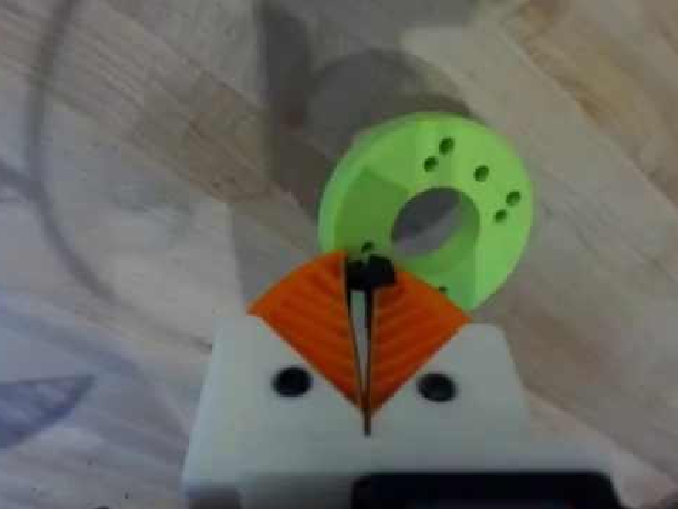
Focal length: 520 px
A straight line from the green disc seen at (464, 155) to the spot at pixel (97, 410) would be 24 cm long.
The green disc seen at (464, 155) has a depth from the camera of 19 cm.
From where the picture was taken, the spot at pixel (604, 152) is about 26 cm away.
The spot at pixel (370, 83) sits 22 cm from the camera.
